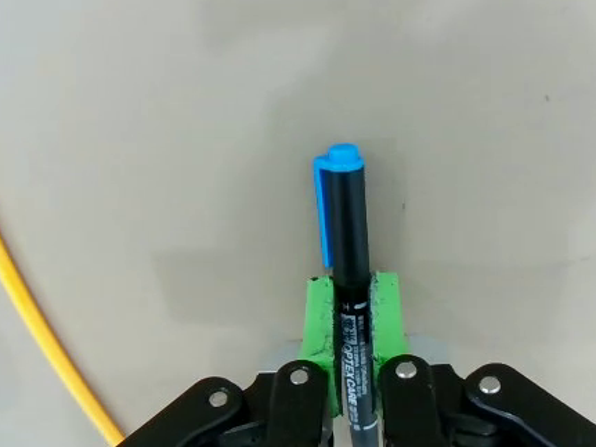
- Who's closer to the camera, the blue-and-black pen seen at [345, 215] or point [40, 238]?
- The blue-and-black pen seen at [345, 215]
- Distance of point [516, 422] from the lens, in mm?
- 84 millimeters
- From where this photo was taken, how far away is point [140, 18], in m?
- 0.124 meters
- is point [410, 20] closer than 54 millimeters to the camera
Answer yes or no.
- No
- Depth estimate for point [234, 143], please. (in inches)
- 5.4 inches
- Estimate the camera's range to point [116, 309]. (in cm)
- 16.8 centimeters
